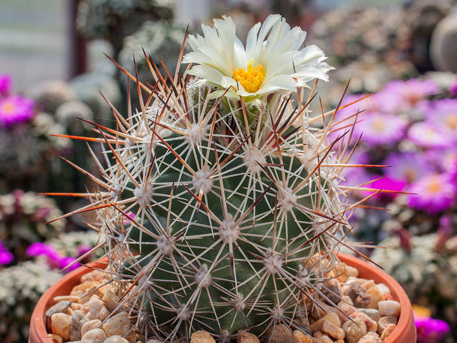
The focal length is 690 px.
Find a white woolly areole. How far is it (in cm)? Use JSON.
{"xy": [229, 230], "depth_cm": 14.7}
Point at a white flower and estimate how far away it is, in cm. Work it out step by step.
Location: (257, 58)
Edges: (187, 54), (331, 67)
Size in the image = √((331 - 187)² + (67 - 54)²) = 145 px
True size ≈ 3.2 cm
Depth = focal length × true size / size in the image = 690 × 3.2 / 145 = 15.2 cm
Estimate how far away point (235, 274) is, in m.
0.15
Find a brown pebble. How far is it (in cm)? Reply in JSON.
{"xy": [365, 320], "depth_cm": 16.5}
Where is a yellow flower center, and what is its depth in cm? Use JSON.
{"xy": [250, 77], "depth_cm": 15.4}
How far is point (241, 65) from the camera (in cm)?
15.9
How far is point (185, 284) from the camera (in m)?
0.15
